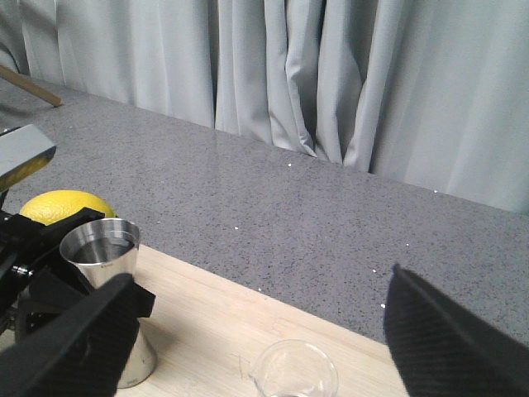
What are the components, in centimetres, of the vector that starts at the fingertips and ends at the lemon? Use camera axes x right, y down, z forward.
(-19.5, -1.7, 25.4)
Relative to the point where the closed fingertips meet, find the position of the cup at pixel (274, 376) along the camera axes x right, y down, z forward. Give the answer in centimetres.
(0.4, 9.6, 16.2)
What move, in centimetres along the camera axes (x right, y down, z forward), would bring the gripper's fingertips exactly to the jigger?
(-10.8, 0.6, 14.7)
